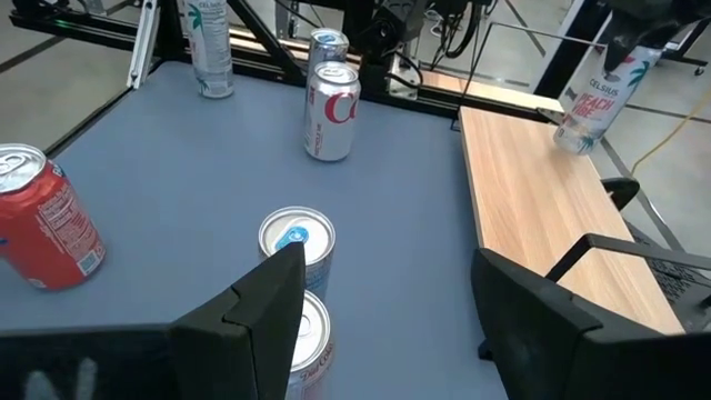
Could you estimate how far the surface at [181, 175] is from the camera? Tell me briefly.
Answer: The distance between the lens and the surface at [181, 175] is 44.8 cm.
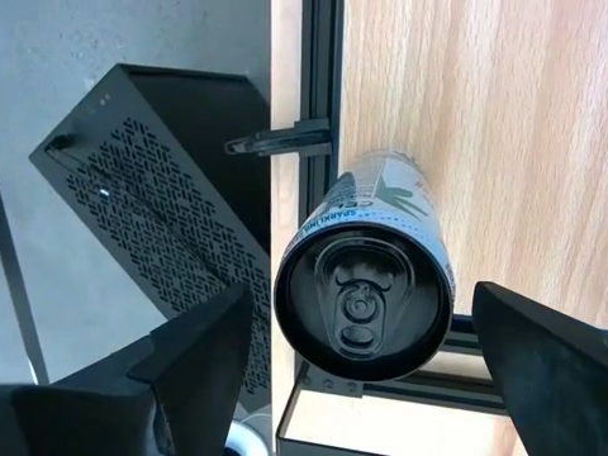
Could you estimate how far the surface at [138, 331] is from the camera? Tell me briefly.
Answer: The distance between the lens and the surface at [138, 331] is 153.5 cm.
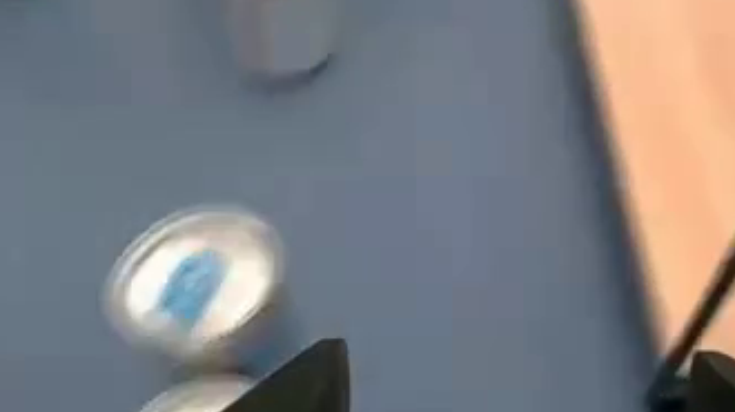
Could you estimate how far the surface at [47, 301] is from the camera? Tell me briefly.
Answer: The distance between the lens and the surface at [47, 301] is 39.5 cm.
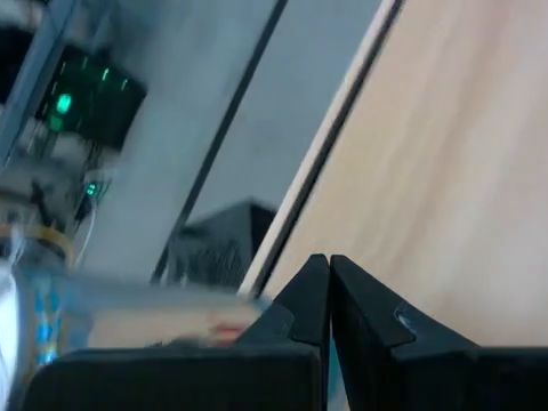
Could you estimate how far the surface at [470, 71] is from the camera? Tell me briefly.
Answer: The distance between the lens and the surface at [470, 71] is 16.7 cm.
